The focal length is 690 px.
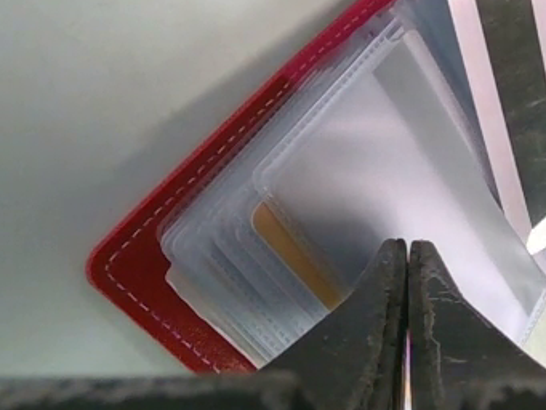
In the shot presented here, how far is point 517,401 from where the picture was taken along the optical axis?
32mm

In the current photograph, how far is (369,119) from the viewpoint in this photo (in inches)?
5.78

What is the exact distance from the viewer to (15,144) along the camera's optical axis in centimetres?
13.3

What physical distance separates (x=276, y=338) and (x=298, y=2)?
0.07 m

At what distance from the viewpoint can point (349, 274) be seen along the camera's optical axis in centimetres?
14.7

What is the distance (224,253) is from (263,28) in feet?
0.17

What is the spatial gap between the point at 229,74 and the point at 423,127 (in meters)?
0.04

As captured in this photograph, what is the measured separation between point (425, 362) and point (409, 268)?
43mm

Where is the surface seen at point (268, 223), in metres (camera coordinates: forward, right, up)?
(0.135, 0.000, -0.003)

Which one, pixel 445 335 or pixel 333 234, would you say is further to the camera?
pixel 333 234

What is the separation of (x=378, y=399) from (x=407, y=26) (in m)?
0.10

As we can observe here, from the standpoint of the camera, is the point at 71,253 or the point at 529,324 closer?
the point at 71,253

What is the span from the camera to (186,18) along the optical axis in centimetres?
14.4

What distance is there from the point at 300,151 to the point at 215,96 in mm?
23

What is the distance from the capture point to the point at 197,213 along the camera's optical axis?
137 millimetres

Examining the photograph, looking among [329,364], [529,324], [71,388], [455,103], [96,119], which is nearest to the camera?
[71,388]

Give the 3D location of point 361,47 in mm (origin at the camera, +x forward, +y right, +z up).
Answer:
(153, 20, 35)

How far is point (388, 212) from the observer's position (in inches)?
5.97

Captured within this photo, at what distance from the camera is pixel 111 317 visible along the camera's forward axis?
145 mm

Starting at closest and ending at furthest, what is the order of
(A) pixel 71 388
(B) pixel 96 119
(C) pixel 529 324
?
(A) pixel 71 388 → (B) pixel 96 119 → (C) pixel 529 324

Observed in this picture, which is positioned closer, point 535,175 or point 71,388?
point 71,388

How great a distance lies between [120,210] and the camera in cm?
14.3

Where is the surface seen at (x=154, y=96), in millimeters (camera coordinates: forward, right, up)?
(143, -23, 22)
